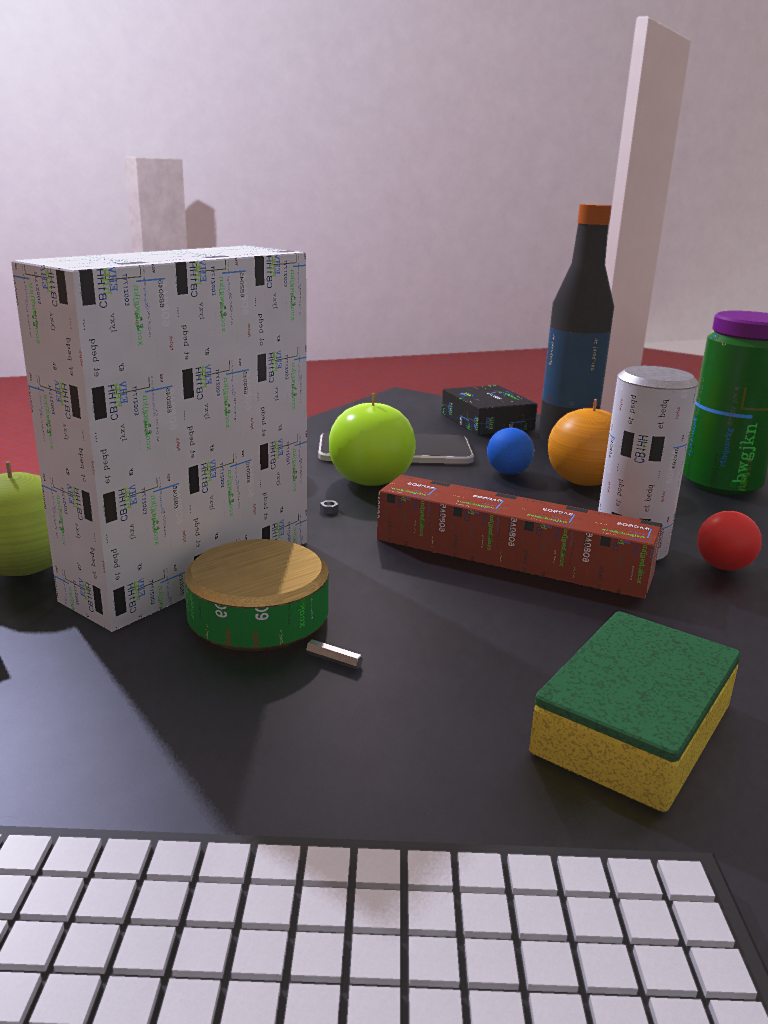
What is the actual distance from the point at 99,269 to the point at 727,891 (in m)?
0.39

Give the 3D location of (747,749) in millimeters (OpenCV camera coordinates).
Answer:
(178, 116, 401)

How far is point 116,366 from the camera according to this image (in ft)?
1.43

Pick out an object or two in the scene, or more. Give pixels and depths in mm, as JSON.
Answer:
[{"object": "box", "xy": [488, 409], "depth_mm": 859}]

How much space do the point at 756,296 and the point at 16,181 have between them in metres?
4.42

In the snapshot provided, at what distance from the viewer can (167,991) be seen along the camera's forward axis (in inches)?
10.08

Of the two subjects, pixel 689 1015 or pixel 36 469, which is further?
pixel 36 469

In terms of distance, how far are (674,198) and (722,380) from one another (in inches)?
186.91

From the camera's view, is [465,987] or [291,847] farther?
[291,847]

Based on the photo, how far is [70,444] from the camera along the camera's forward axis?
44.9cm

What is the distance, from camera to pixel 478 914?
0.940ft

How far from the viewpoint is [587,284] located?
2.582 ft

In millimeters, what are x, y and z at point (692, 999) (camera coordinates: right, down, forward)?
(97, 154, 259)

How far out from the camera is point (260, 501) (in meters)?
0.55

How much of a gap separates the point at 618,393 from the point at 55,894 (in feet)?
1.45

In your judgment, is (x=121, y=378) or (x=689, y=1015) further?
(x=121, y=378)

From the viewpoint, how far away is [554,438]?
2.361 feet

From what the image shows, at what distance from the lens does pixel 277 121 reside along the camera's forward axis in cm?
388.5
